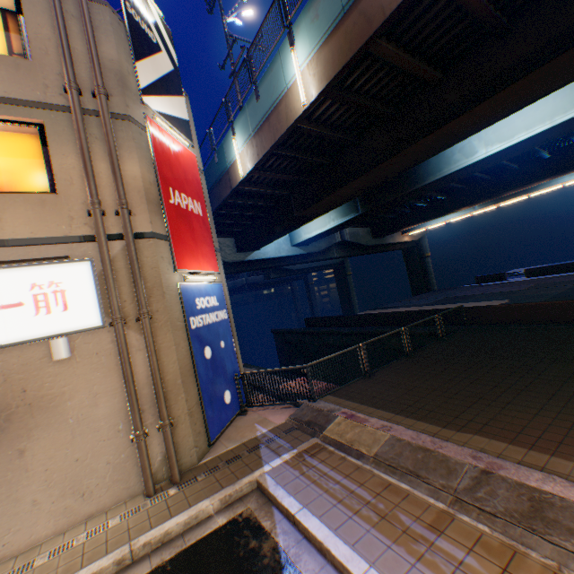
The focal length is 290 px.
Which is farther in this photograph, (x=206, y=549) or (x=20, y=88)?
(x=20, y=88)

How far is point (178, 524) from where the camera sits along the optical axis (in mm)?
5152

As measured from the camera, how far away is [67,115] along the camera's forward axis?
21.3 ft

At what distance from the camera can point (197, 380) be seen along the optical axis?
7.64m

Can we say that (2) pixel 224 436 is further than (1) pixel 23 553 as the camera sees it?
Yes

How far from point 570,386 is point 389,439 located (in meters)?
4.62

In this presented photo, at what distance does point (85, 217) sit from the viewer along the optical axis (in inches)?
253

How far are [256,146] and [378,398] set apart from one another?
10632 mm

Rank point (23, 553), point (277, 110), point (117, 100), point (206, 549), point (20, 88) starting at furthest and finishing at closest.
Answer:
point (277, 110) → point (117, 100) → point (20, 88) → point (23, 553) → point (206, 549)

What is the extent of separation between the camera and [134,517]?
5.53 m

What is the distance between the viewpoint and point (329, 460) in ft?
19.9

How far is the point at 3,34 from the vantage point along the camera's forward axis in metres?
6.54

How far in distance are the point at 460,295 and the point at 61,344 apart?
29528mm

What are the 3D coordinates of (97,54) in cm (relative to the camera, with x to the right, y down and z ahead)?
(-440, -540, 666)

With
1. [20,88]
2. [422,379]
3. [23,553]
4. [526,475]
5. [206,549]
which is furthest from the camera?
[422,379]

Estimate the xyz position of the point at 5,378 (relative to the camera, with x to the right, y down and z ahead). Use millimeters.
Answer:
(-5319, 1739, 5430)

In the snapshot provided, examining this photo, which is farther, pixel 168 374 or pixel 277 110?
pixel 277 110

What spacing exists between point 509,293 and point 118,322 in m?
25.9

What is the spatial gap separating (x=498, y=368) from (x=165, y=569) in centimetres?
939

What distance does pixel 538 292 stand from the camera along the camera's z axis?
1977 centimetres

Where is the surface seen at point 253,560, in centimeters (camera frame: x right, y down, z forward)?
(-51, 414, 433)

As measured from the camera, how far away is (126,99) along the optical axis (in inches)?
285

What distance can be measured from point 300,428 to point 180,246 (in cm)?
602
